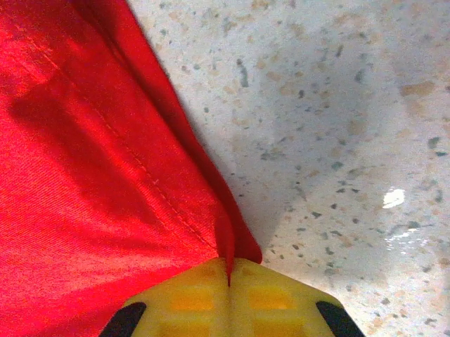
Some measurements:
sideways and vertical correction to aim the gripper at the red cloth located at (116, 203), in mm? Roughly is fine. Use a full sentence. -> In the plane at right angles to the fingers, the tool must move to align with the red cloth by 42 mm left and 17 mm up.
how far do the fingers have to go forward to get to the red cloth
Measure in mm. Roughly is fine. Use a full sentence. -> The approach depth from the fingertips to the red cloth is about 17 mm.
